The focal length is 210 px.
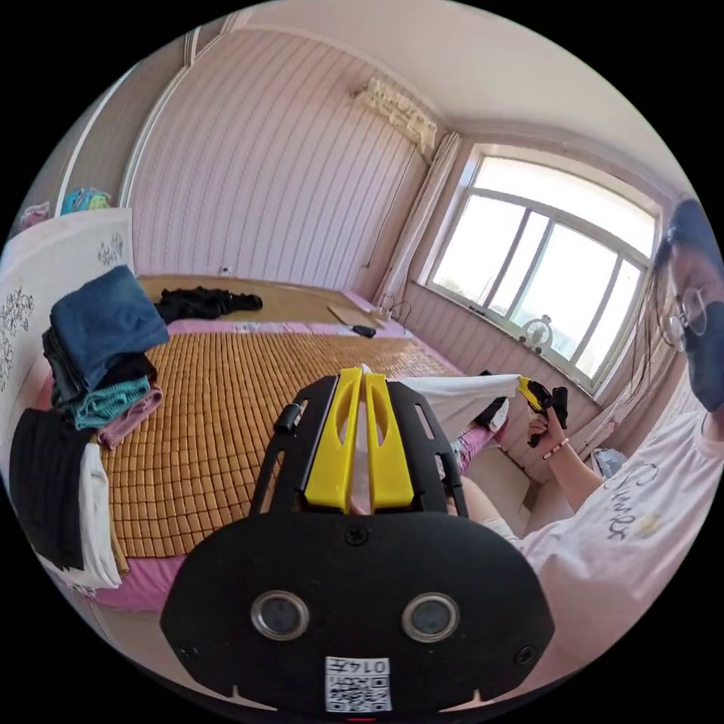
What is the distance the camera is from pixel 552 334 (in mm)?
1240

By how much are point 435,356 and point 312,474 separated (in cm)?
143.4

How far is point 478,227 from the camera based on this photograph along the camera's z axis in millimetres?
1702

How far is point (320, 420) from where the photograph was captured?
0.085 meters

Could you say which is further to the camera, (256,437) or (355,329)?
(355,329)

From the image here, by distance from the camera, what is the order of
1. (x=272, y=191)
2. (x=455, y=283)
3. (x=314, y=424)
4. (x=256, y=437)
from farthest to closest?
(x=455, y=283) > (x=272, y=191) > (x=256, y=437) > (x=314, y=424)

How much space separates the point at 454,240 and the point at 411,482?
2.508m

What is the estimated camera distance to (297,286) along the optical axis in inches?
67.35

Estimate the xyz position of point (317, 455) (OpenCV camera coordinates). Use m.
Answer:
(-0.017, 0.031, 0.073)

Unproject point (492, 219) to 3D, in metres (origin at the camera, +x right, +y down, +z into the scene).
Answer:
(1.284, -1.519, 1.592)

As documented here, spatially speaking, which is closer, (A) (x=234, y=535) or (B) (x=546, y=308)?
(A) (x=234, y=535)

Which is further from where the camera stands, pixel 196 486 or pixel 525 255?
pixel 525 255

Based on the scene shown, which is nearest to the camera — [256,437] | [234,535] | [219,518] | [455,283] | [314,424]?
[234,535]

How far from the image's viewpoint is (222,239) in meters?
1.257

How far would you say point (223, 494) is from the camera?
327 millimetres

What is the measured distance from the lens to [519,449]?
1430mm

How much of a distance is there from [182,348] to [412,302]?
2.068 meters

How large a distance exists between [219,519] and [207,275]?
69.09 inches

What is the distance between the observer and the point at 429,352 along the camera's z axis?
1420 millimetres

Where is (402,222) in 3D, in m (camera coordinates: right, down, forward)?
(0.418, -1.632, 2.016)

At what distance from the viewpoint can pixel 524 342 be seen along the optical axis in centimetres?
138.9

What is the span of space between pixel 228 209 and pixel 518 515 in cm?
305.6

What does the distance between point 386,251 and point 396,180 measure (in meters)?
0.804
